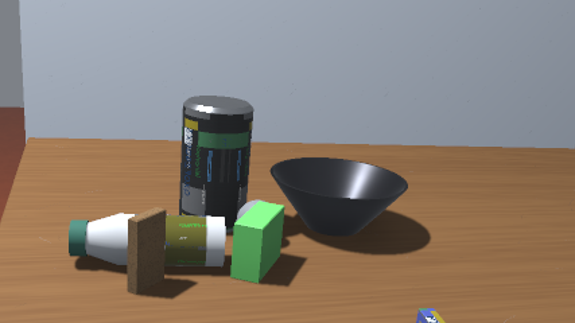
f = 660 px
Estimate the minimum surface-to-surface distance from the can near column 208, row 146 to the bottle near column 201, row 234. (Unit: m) 0.044 metres
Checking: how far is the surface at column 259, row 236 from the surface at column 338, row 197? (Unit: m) 0.107 metres
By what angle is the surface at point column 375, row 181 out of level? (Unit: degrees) 53°
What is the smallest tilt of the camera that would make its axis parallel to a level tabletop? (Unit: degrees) 16°
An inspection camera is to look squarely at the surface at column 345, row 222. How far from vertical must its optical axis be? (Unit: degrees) 51°
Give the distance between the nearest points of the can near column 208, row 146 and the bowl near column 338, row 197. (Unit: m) 0.022 metres
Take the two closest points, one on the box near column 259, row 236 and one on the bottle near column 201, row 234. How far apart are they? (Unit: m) 0.007 metres
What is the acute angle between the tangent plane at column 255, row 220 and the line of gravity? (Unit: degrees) 89°
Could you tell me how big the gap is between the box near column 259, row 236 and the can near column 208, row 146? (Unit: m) 0.044 metres
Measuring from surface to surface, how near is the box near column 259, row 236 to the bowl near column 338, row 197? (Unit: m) 0.035 metres
